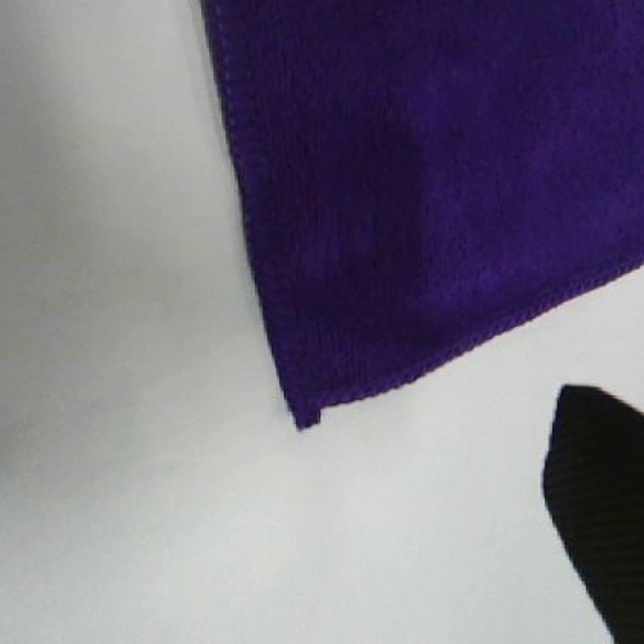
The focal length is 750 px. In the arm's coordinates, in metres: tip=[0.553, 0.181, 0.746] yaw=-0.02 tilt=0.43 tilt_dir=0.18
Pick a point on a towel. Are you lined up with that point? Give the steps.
Towel: pixel (484, 109)
Where the gripper would land: (208, 388)
Offset right in the image ≈ 0.059 m
Offset up in the image ≈ 0.049 m
Image right, in the arm's axes = (cos(yaw), sin(yaw)) = (cos(-0.02), sin(-0.02)) = (1.000, -0.020)
Image up, in the arm's axes = (-sin(yaw), cos(yaw)) = (0.020, 1.000)
Move = offset right × image right + offset up × image up = 0.059 × (1.000, -0.020) + 0.049 × (0.020, 1.000) = (0.060, 0.048) m
New position = tip + move = (0.553, 0.181) + (0.060, 0.048) = (0.613, 0.229) m
Distance to move = √(0.060² + 0.048²) = 0.077 m
Lined up (within 0.02 m)? 0.077 ≥ 0.02, so no
